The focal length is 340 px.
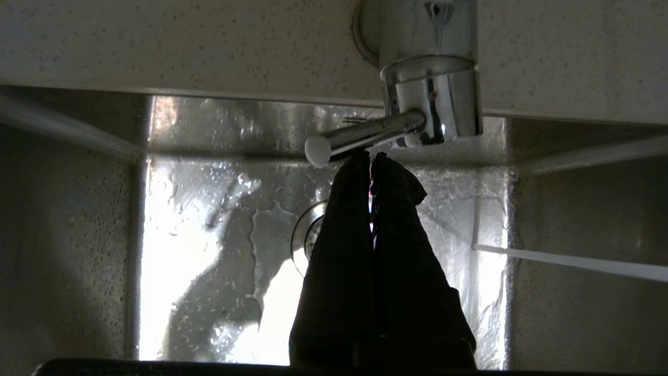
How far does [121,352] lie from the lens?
0.392 meters

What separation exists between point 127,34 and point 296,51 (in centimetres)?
10.4

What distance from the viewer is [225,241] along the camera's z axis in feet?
1.379

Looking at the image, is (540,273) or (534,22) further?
(540,273)

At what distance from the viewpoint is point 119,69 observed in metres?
0.209

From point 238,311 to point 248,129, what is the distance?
0.244 metres

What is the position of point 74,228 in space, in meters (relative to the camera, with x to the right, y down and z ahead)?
(-0.239, 0.033, 0.309)

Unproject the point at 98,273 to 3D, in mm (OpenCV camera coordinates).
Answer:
(-243, 82, 346)

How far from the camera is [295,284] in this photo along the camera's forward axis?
0.433 meters

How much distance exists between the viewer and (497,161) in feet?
1.414

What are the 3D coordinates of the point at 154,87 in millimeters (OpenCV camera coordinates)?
(-114, -66, 212)

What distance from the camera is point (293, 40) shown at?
0.220 meters

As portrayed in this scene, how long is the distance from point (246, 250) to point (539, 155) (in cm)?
36.7

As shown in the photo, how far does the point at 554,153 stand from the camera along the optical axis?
14.96 inches

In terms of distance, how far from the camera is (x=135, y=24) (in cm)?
20.8

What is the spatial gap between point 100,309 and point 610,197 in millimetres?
526

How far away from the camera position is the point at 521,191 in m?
0.442

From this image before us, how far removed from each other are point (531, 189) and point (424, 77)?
13.82 inches

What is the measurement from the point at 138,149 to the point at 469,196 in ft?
1.357

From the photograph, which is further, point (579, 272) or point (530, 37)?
point (579, 272)

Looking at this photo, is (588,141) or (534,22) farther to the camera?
(588,141)

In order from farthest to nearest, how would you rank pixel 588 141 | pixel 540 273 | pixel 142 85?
pixel 540 273 > pixel 588 141 > pixel 142 85

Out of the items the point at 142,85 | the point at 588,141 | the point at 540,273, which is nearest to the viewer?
the point at 142,85
